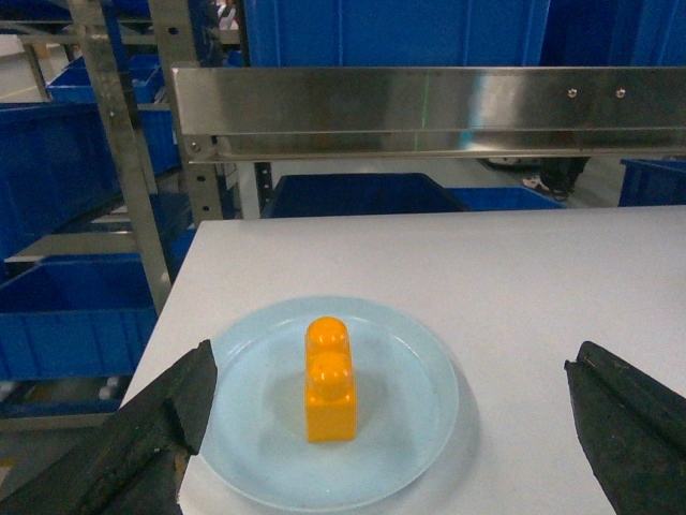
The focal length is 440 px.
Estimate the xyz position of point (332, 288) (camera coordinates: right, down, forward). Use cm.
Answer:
(-1.8, 1.9, 41.5)

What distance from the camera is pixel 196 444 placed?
89mm

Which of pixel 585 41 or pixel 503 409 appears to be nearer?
pixel 503 409

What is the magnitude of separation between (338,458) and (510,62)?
0.432m

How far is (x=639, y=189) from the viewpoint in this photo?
105.3cm

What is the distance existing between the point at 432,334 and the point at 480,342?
0.039 metres

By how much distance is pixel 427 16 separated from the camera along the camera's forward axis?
0.442 metres

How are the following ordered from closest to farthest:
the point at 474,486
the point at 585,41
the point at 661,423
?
the point at 661,423
the point at 474,486
the point at 585,41

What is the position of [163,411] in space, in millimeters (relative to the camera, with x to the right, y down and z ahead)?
(-34, 26, 79)

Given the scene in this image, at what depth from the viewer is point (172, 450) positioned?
0.082m

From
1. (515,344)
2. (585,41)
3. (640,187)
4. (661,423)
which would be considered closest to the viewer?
(661,423)

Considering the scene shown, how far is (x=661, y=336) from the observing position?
366 millimetres

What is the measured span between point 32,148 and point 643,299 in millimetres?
739

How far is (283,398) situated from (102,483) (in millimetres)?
241

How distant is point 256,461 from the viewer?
25.7 cm

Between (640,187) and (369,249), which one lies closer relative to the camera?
(369,249)

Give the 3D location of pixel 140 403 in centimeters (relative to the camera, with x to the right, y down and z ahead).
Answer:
(-3.7, 2.4, 7.8)

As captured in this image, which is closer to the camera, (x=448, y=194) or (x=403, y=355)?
(x=403, y=355)

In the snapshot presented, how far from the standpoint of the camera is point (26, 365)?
3.035 ft

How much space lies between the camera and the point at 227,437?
0.889ft

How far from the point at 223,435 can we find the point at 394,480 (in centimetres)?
10.8

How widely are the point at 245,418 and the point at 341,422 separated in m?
0.067

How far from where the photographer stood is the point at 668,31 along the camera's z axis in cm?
46.7
